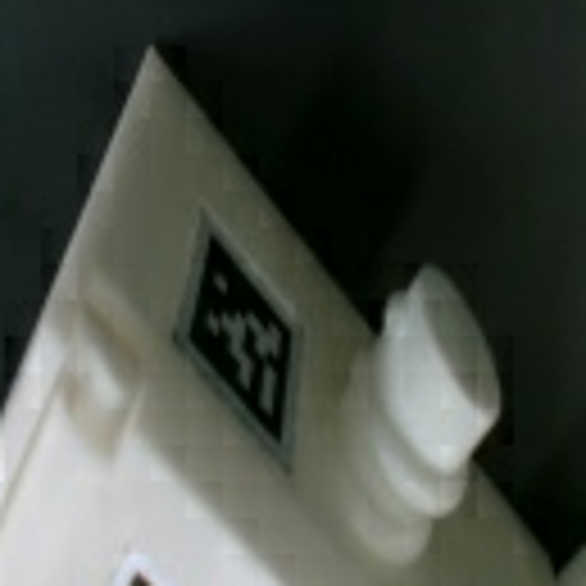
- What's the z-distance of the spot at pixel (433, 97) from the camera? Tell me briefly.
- 14.6cm, roughly.
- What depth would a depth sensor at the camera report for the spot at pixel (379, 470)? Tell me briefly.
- Estimated at 12.8cm.
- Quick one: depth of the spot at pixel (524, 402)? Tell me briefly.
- Close to 16.6cm.
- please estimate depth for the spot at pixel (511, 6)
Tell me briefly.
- It's about 13.8cm away.
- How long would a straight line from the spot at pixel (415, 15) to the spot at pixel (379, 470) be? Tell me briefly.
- The distance is about 5.1cm.
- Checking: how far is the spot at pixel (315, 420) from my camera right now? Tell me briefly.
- Roughly 13.5cm from the viewpoint.
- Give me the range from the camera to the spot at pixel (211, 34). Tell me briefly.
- Roughly 14.7cm from the viewpoint.
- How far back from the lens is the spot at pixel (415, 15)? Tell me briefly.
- Approximately 14.1cm.
